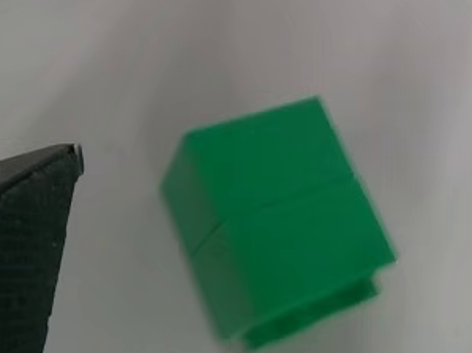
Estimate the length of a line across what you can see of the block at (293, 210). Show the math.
Physical size ≈ 4.1 cm
Opposite edges: (187, 254), (361, 184)
Size in pixels = sqrt((361 - 187)^2 + (254 - 184)^2) = 188 px
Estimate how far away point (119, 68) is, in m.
0.157
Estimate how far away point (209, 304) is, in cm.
13.3
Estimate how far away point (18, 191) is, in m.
0.078
